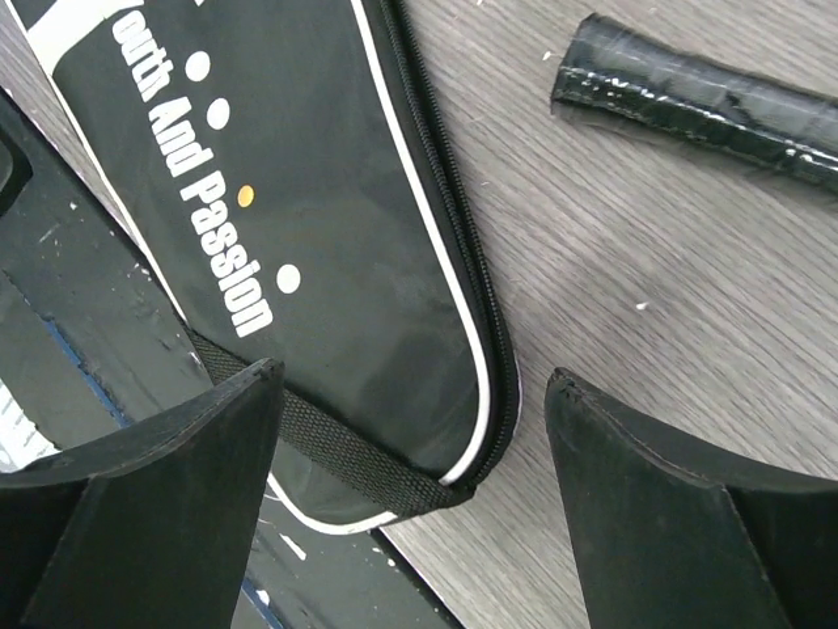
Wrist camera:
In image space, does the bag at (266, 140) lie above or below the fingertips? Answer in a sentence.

The bag at (266, 140) appears above the fingertips in the photo.

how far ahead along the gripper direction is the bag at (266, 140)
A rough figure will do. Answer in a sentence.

For the fingertips to be even with the bag at (266, 140), the arm must advance 9 cm.

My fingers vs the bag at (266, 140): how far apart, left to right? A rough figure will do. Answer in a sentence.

I need to move sideways to line up with the bag at (266, 140), and the move is 6 cm left.

